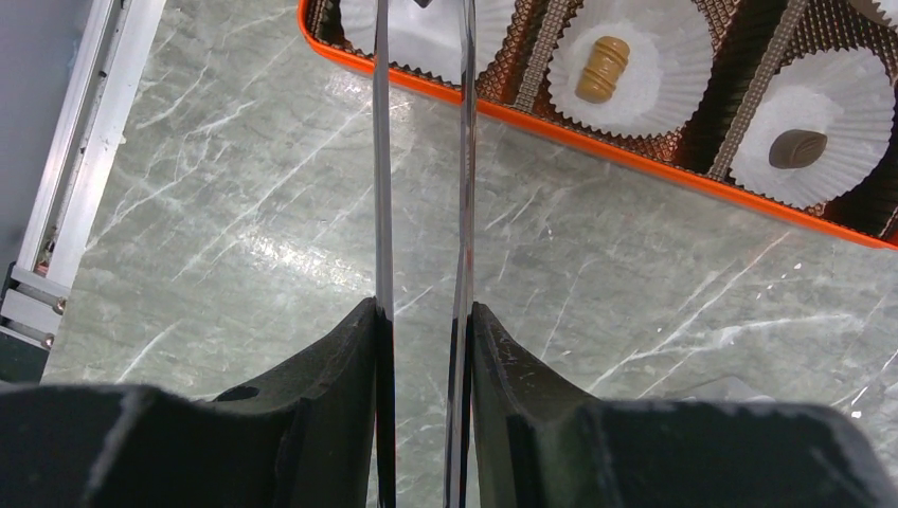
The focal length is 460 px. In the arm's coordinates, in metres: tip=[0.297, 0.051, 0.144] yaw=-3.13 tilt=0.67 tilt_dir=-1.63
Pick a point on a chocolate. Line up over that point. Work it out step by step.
Chocolate: pixel (800, 145)
Going straight down, the gripper lands at: (427, 237)
Error right in the image ≈ 0.209 m
Error up in the image ≈ 0.057 m
Image right, in the arm's axes = (cos(yaw), sin(yaw)) = (cos(-3.13), sin(-3.13)) = (-1.000, -0.012)
Image up, in the arm's axes = (-sin(yaw), cos(yaw)) = (0.012, -1.000)
Move = error right × image right + error up × image up = 0.209 × (-1.000, -0.012) + 0.057 × (0.012, -1.000) = (-0.208, -0.060) m
Goal = tip + move = (0.297, 0.051) + (-0.208, -0.060) = (0.089, -0.009) m
Distance to move = √((-0.208)² + (-0.060)²) = 0.216 m
Lined up already (within 0.02 m)? 0.216 ≥ 0.02, so no
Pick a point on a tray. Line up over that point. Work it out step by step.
Tray: pixel (765, 31)
Going straight down, the gripper lands at: (427, 237)
Error right in the image ≈ 0.161 m
Error up in the image ≈ 0.109 m
Image right, in the arm's axes = (cos(yaw), sin(yaw)) = (cos(-3.13), sin(-3.13)) = (-1.000, -0.012)
Image up, in the arm's axes = (-sin(yaw), cos(yaw)) = (0.012, -1.000)
Move = error right × image right + error up × image up = 0.161 × (-1.000, -0.012) + 0.109 × (0.012, -1.000) = (-0.160, -0.111) m
Goal = tip + move = (0.297, 0.051) + (-0.160, -0.111) = (0.137, -0.060) m
Distance to move = √((-0.160)² + (-0.111)²) = 0.195 m
Lined up already (within 0.02 m)? 0.195 ≥ 0.02, so no
